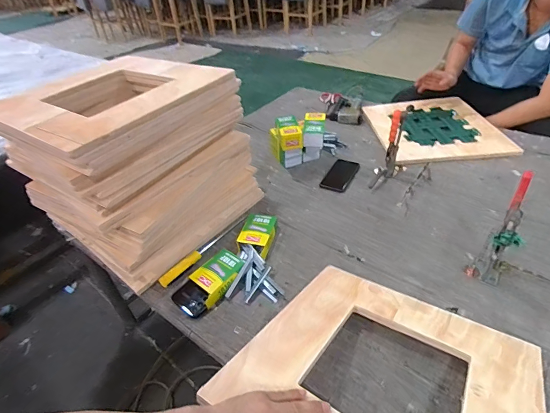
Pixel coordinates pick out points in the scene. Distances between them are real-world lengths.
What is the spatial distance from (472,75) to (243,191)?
1.15m

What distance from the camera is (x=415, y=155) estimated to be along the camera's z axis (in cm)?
112.8

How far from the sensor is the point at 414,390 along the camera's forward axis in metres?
0.59

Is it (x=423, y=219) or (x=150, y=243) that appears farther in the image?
(x=423, y=219)

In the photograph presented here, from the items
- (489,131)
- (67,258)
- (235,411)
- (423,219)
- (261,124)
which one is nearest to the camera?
(235,411)

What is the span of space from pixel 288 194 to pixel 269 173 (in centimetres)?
12.5

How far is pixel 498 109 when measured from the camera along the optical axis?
1.32 meters

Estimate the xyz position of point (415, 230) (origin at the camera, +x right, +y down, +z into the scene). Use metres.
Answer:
(0.354, 0.061, 0.886)

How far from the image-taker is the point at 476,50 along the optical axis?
142.1cm

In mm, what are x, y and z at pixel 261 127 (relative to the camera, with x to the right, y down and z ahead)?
(-55, -325, 1431)

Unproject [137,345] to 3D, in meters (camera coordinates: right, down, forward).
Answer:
(-0.505, 0.507, 1.279)

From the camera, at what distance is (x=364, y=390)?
59.4 cm

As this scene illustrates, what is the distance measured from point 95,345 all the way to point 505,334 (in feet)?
4.33

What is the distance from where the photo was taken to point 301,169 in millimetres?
1140

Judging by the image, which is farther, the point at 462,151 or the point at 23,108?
the point at 462,151

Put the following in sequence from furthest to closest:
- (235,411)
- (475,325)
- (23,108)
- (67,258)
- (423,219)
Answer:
(67,258), (423,219), (23,108), (475,325), (235,411)

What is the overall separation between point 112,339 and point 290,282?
0.89 m

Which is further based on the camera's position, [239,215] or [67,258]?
[67,258]

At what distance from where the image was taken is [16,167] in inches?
34.12

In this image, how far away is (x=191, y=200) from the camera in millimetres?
850

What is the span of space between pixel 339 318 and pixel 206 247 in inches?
15.37

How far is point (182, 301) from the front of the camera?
0.75 metres

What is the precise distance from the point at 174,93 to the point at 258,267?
422 millimetres
